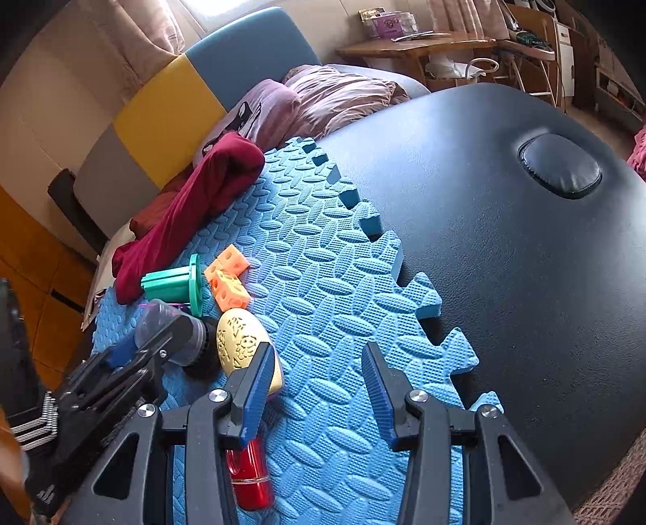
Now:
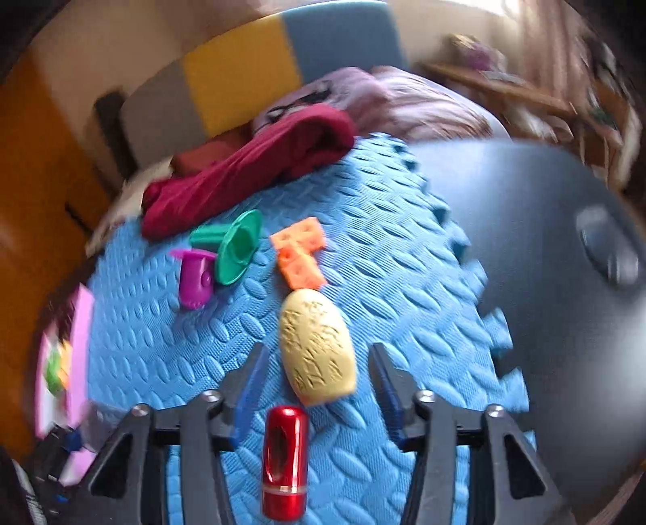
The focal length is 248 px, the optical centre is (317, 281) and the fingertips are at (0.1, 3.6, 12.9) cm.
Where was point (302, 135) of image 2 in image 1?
[212, 173]
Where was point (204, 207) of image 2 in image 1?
[156, 262]
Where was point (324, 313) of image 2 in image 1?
[244, 325]
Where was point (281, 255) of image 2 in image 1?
[212, 285]
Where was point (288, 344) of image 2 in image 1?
[222, 358]
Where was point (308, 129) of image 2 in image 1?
[216, 165]
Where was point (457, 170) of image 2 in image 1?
[367, 146]
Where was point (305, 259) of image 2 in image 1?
[227, 283]
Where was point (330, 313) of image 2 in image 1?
[248, 324]
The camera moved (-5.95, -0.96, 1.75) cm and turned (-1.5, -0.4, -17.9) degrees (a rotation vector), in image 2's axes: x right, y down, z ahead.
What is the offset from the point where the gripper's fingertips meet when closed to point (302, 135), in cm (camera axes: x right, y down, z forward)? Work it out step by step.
Same point in image 1: (212, 173)
Lens distortion: too large to triangulate
Estimated depth ≈ 23.0 cm
Right of the camera ≈ -1.6 cm
Down from the camera ≈ -15.5 cm
Offset = (right, down, depth) - fingertips = (-1.6, -15.5, 23.0) - (0.1, 3.6, 12.9) = (-1.7, -19.1, 10.1) cm
Between the fingers? no
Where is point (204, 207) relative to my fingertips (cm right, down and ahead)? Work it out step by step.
Same point in image 1: (156, 262)
Lens distortion: too large to triangulate
Estimated depth ≈ 27.4 cm
Right of the camera ≈ -14.0 cm
Down from the camera ≈ -9.2 cm
Offset = (right, down, depth) - fingertips = (-14.0, -9.2, 27.4) - (0.1, 3.6, 12.9) = (-14.1, -12.8, 14.5) cm
Between the fingers? no
